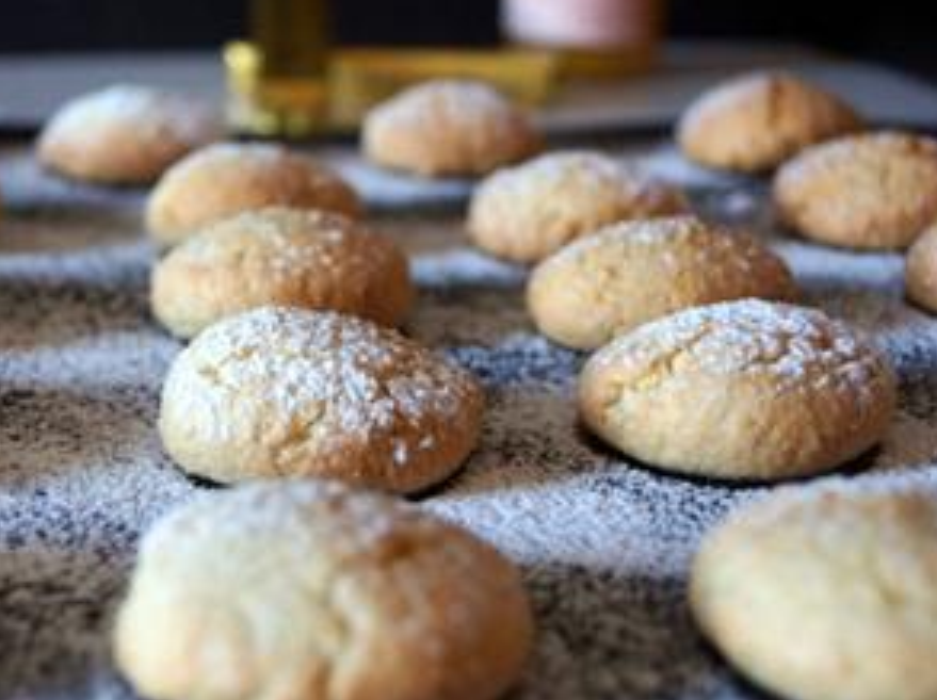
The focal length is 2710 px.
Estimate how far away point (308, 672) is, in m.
0.286
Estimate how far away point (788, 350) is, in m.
0.345
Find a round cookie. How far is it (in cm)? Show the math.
Location: (321, 618)
Edges: (123, 605), (532, 631)
Apparent size = √((532 - 123)² + (631 - 605)²) = 410 px
Physical size ≈ 4.4 cm
Distance from the camera = focal length · physical size / apparent size = 2710 · 4.4 / 410 = 29.1 cm
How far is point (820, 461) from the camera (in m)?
0.339
